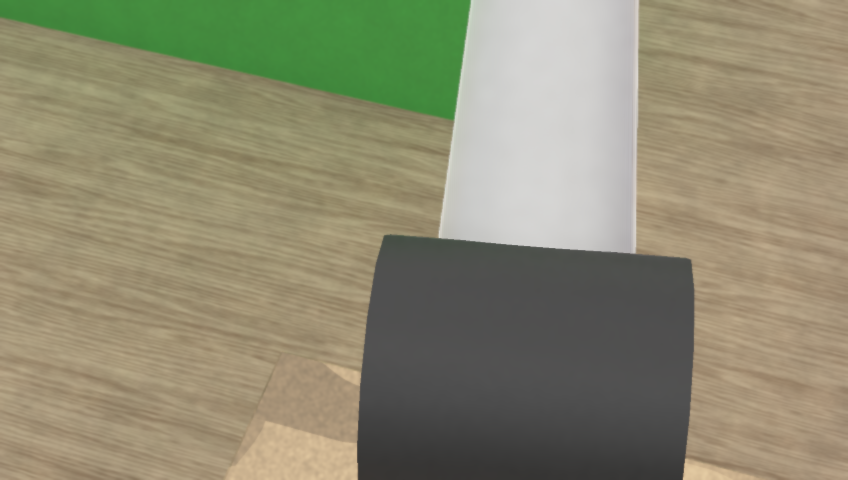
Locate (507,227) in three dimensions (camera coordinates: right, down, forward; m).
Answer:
(0.027, -0.004, 0.493)

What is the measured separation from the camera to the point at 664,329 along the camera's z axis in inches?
17.71

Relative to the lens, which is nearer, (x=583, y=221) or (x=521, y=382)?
(x=521, y=382)

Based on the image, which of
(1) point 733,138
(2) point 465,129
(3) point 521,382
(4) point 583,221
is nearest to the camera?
(3) point 521,382

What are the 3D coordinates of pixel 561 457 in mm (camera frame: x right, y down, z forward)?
(40, 63, 449)

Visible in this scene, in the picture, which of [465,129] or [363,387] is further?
[465,129]

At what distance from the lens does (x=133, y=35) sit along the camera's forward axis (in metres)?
2.11

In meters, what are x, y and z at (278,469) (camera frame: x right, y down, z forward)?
(-0.093, 0.147, 0.992)

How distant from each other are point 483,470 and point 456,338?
0.04 metres

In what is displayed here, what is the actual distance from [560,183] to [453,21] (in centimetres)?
141.2

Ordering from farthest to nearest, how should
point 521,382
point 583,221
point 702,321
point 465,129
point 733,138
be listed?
point 733,138, point 702,321, point 465,129, point 583,221, point 521,382

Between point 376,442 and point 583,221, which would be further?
point 583,221

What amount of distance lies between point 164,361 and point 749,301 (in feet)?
2.29

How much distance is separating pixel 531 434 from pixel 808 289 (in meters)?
1.48

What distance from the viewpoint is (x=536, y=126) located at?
0.53 metres

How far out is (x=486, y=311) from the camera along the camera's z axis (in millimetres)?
455

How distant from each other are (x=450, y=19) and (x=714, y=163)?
15.51 inches

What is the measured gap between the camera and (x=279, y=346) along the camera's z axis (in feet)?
5.99

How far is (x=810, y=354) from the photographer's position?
1809mm

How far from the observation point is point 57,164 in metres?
2.00

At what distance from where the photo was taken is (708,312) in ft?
6.06

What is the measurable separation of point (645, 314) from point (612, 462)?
0.04 meters

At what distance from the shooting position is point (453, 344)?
0.45m
